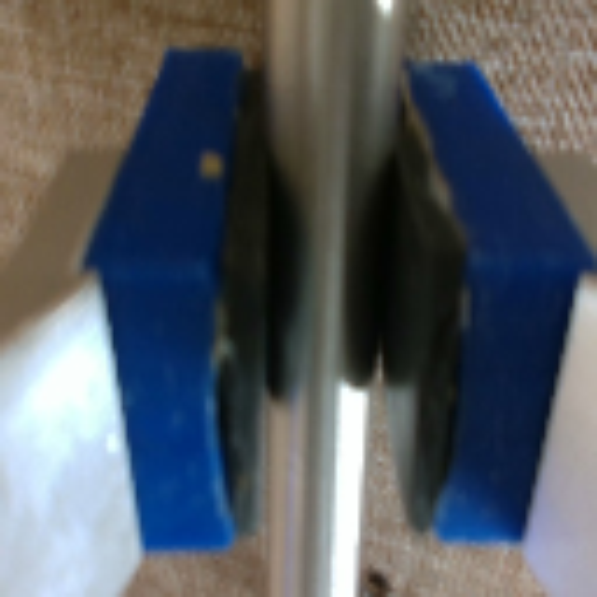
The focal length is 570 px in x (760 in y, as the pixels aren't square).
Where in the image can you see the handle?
[328, 282]

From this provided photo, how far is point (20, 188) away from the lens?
0.26 metres

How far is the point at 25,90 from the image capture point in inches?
9.47
